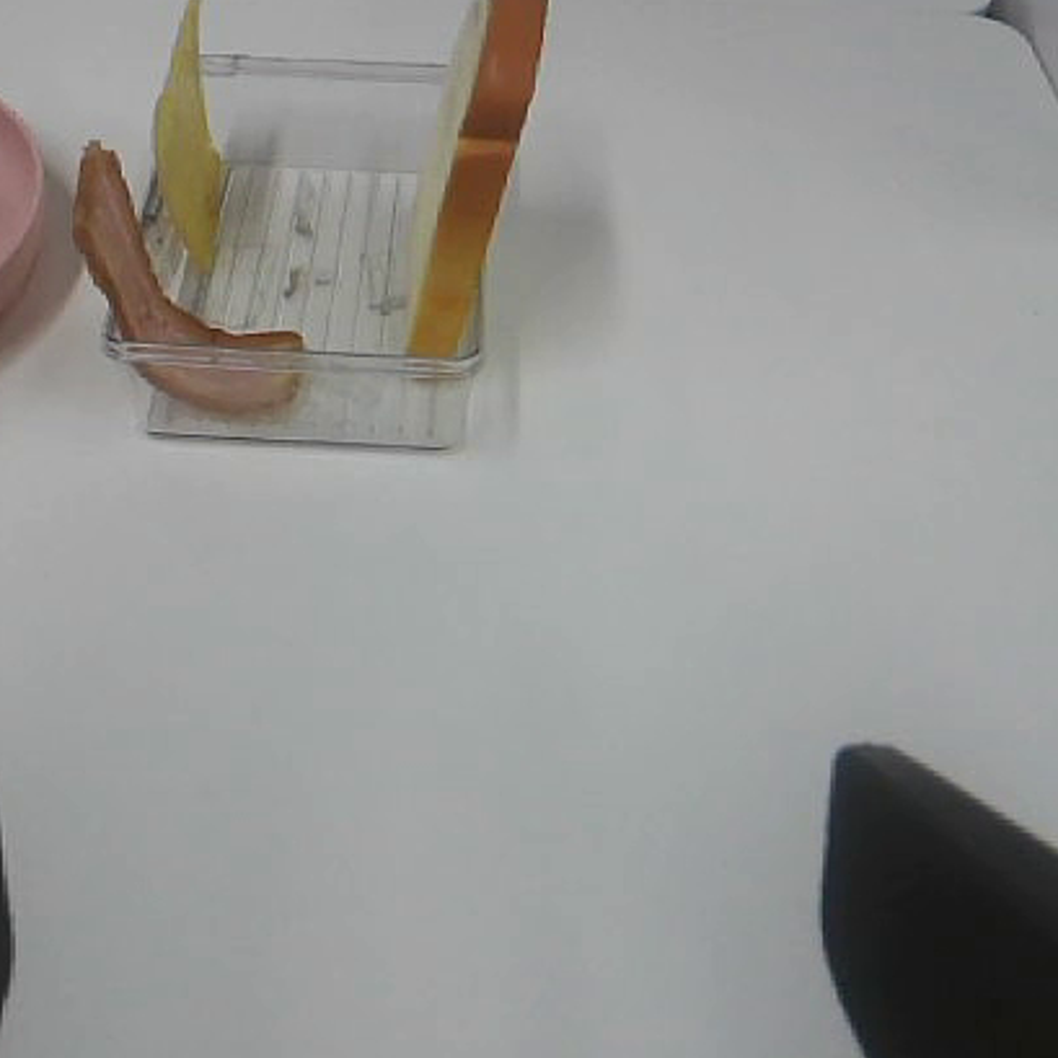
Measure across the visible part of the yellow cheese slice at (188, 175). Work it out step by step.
Real span ≈ 8.9 cm
Edges: (175, 37), (198, 266)
Span in pixels = √((198 − 175)² + (266 − 37)²) = 230 px
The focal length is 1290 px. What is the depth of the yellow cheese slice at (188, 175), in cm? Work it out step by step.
Distance = focal length × real span / span in pixels = 1290 × 8.9 / 230 = 49.9 cm
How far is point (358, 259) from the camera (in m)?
0.552
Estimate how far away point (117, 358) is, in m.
0.445
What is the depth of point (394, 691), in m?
0.413
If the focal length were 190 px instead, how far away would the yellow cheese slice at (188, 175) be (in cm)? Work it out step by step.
Distance = focal length × real span / span in pixels = 190 × 8.9 / 230 = 7.4 cm
